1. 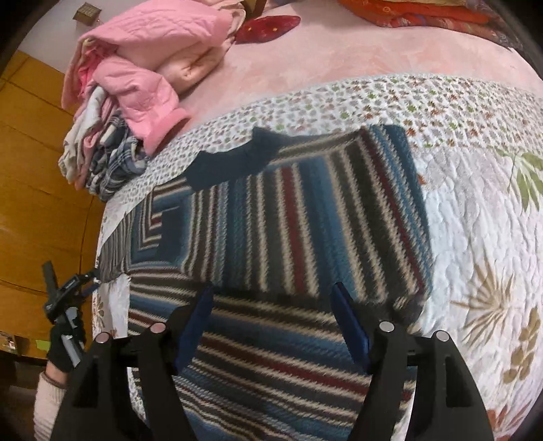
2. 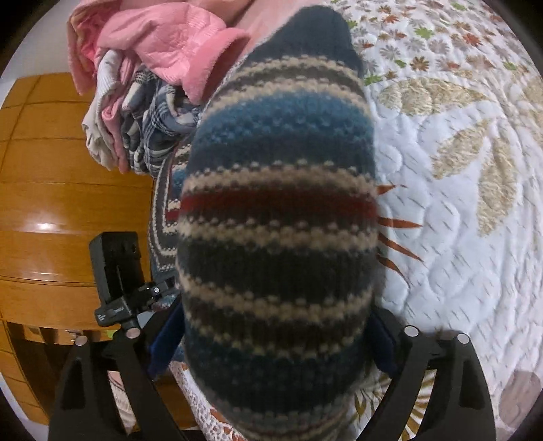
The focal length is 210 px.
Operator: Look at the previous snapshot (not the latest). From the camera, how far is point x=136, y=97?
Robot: 0.383 meters
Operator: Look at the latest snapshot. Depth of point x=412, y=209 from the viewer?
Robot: 0.079 meters
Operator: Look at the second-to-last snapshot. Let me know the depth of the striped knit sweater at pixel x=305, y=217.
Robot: 0.220 meters
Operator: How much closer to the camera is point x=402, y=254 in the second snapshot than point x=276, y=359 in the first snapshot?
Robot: 0.117 meters
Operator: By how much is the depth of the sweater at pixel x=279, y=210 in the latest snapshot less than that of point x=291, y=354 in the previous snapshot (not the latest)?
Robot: 0.129 meters
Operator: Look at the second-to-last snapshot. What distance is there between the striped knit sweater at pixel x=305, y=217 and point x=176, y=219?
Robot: 0.238 meters
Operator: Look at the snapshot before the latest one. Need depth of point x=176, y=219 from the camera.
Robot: 0.340 meters
